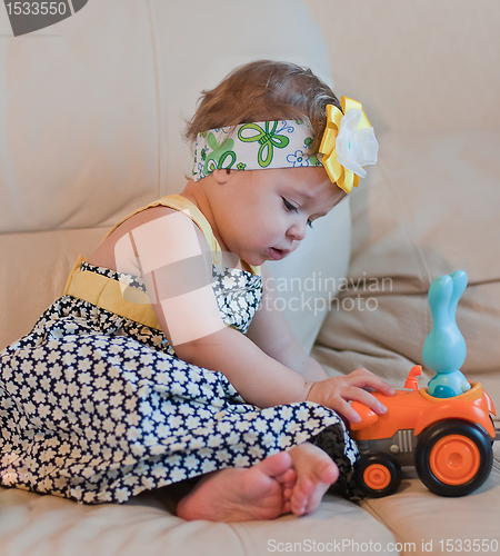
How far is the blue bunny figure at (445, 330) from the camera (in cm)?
79.9
